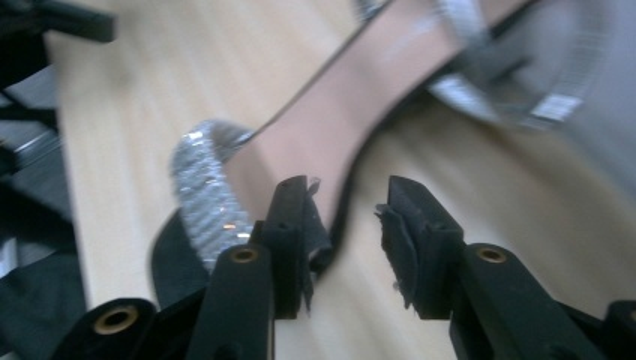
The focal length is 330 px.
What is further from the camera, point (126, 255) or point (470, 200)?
point (126, 255)

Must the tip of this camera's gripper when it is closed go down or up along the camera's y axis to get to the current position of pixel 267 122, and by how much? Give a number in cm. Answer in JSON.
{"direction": "up", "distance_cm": 4.3}

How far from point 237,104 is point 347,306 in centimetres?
14.9

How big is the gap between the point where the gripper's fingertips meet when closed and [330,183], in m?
0.060

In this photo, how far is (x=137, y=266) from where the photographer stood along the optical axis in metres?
0.191

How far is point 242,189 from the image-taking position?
0.185 metres

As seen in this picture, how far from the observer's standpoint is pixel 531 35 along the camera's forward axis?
18.1 centimetres

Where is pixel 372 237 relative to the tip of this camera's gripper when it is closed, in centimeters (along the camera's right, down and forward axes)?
(2.0, 2.3, 5.5)

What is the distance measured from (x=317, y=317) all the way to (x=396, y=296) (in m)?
0.040

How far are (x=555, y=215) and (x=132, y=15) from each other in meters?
0.354

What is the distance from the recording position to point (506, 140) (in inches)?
6.71

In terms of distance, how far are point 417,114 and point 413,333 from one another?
0.116m

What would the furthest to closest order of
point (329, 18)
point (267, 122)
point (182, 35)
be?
point (182, 35) → point (329, 18) → point (267, 122)

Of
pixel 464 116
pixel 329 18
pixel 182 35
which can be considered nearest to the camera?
pixel 464 116

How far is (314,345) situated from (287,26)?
8.39 inches

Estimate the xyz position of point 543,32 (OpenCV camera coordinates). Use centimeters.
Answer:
(12.6, -8.3, 18.1)

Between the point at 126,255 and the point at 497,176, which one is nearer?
the point at 497,176

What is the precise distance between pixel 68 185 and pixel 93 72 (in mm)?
1020

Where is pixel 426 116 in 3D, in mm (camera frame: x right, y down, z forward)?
(62, -36, 186)

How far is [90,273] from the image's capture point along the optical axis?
0.642ft

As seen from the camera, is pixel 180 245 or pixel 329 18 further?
pixel 329 18

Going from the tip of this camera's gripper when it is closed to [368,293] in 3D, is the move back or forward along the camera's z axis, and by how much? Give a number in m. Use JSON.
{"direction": "forward", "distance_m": 0.046}

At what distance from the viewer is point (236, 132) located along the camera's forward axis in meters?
0.200

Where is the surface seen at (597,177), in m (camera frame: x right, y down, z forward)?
(0.133, -0.001, 0.154)

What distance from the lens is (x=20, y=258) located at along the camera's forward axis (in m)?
0.821

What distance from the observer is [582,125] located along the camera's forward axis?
160 mm

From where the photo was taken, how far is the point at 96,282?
19.3cm
